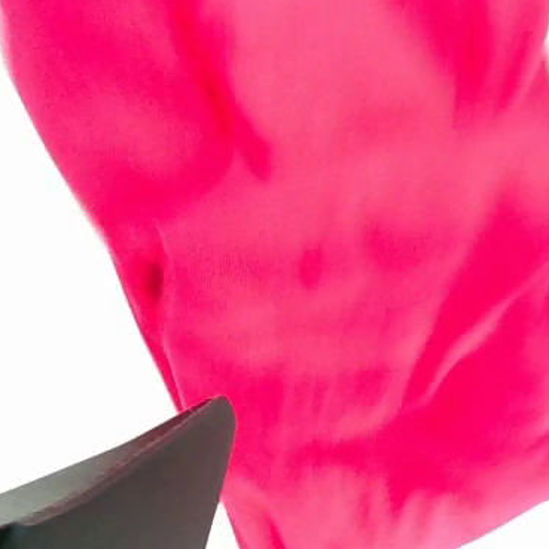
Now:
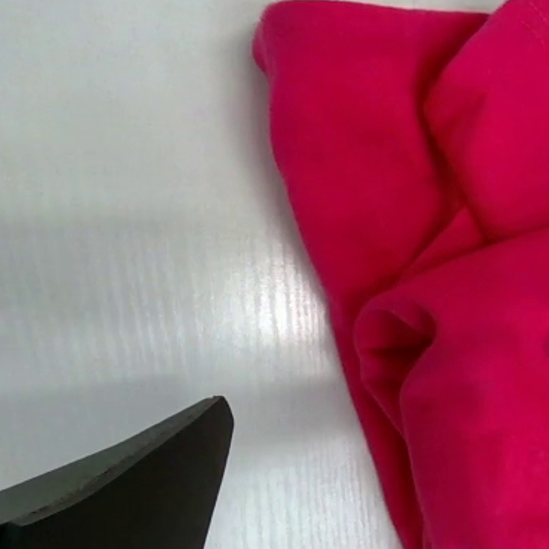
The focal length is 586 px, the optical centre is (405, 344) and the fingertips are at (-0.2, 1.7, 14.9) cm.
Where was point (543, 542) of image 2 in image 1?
[331, 472]
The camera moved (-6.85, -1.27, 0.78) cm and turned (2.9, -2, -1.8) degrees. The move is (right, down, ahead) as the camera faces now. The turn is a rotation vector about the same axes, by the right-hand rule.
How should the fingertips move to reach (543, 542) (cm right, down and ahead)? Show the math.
Same point in image 1: (331, 472)
Lens distortion: small
Corrected for the turn = (331, 472) rotated by (-2.9, 2, 1.8) degrees = (346, 501)
Parallax in x = 346 − 543 = -197 px
Pixels from centre = 346 − 405 = -59 px
Depth = (focal length × move right − pixels from centre × move ahead) / parallax = (586 × (-6.85) − (-59) × 0.78) / (-197) = (-4014.1 − (-46.02)) / (-197) = -3968.08 / (-197) = 20.1 cm
Right of the camera = (x − centre x) × depth / focal length = (543 − 405) × 20.1 / 586 = 4.7 cm
Down from the camera = (y − centre y) × depth / focal length = (542 − 344) × 20.1 / 586 = 6.8 cm
From the fingertips = (right, down, depth) − fingertips = (4.7, 6.8, 20.1) − (-0.2, 1.7, 14.9) = (4.9, 5.1, 5.2) cm
Between the fingers? no
